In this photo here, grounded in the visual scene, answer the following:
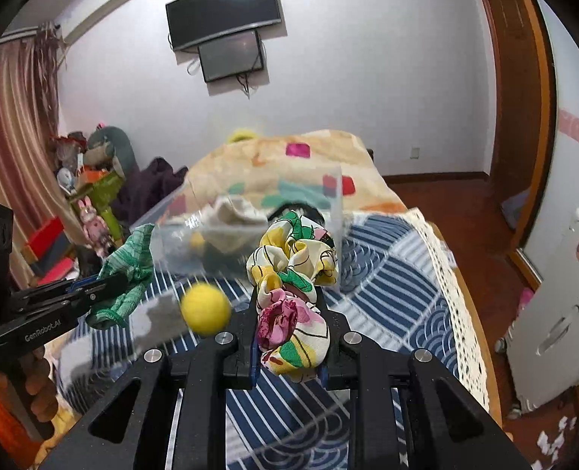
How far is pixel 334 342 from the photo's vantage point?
0.253 feet

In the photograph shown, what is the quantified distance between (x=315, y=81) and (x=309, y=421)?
162.7 centimetres

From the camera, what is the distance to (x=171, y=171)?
83.1 cm

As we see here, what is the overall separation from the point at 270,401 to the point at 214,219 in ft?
0.585

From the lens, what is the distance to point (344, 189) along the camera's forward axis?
0.581 m

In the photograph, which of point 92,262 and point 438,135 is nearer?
point 92,262

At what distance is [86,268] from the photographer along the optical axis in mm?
566

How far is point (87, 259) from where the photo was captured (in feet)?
1.974

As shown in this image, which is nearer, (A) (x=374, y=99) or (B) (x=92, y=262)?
(B) (x=92, y=262)

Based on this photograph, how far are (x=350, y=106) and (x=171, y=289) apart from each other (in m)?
1.570

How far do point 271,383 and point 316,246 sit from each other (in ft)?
0.399

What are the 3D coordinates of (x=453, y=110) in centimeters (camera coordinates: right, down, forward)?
(130.6, -99.0, 130.8)

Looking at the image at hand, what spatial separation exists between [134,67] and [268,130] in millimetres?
1195

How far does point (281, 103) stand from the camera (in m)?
1.371

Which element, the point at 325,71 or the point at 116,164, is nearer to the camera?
the point at 325,71

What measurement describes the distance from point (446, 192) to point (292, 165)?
1511 mm

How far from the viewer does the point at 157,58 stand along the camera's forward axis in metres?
1.086

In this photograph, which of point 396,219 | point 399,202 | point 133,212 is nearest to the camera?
point 396,219

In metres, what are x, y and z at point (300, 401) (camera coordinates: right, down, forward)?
(0.009, 0.126, 0.143)

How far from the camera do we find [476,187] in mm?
1538

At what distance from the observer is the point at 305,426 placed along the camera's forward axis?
125mm

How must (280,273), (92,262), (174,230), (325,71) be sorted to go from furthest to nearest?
(325,71), (92,262), (174,230), (280,273)

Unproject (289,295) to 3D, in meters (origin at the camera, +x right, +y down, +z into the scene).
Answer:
(0.000, 0.025, 0.094)
